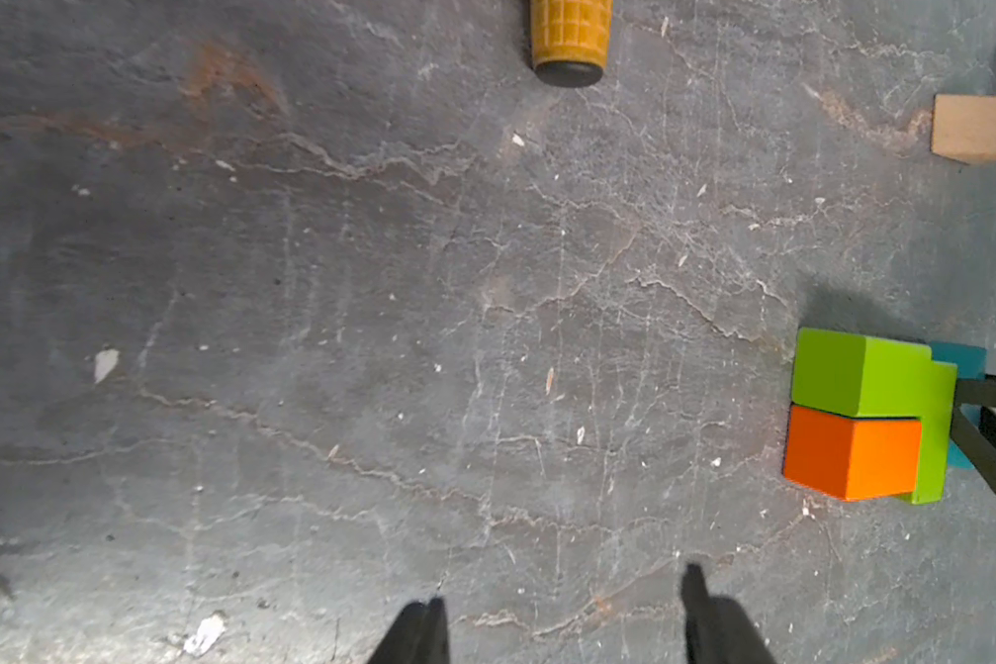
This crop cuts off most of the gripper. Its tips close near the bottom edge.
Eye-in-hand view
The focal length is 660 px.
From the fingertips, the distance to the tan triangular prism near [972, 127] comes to 35.1 cm.
